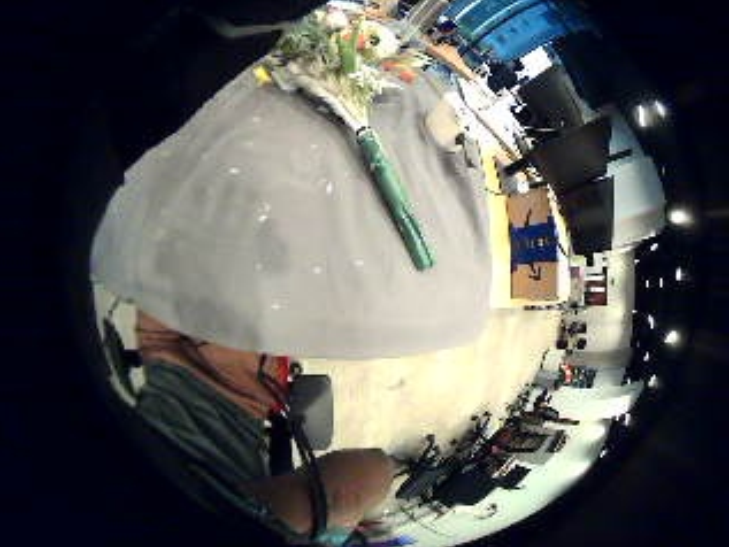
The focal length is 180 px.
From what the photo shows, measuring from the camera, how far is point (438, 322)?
29.3 cm

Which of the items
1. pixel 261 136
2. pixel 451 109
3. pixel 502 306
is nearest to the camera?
pixel 261 136

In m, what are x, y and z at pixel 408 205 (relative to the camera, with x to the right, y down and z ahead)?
(0.064, -0.098, 0.241)

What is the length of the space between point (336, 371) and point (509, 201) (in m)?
1.08

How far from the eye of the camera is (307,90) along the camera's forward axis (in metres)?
0.18

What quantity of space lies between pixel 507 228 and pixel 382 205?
1.762 feet

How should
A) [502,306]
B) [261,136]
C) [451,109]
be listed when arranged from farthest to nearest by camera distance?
[502,306] → [451,109] → [261,136]

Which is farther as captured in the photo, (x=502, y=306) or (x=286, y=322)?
(x=502, y=306)

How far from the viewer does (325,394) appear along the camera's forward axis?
12.28 inches

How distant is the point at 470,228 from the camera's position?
331 millimetres

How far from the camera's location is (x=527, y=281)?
1.426 ft

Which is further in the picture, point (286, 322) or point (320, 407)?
point (320, 407)

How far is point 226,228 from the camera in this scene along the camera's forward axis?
15.9 cm

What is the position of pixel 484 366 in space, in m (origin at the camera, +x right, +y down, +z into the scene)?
(1.194, 0.988, 1.490)

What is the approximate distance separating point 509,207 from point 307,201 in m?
0.68

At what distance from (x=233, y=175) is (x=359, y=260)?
189 millimetres

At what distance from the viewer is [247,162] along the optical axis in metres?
0.16

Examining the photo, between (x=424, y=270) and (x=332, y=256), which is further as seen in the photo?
(x=424, y=270)

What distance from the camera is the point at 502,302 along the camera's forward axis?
46.5 centimetres

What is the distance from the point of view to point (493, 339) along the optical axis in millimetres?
1474

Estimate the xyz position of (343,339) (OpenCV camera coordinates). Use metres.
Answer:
(-0.026, 0.083, 0.220)

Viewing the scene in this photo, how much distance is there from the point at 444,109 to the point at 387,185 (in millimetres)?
234

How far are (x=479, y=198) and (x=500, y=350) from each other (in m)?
2.06
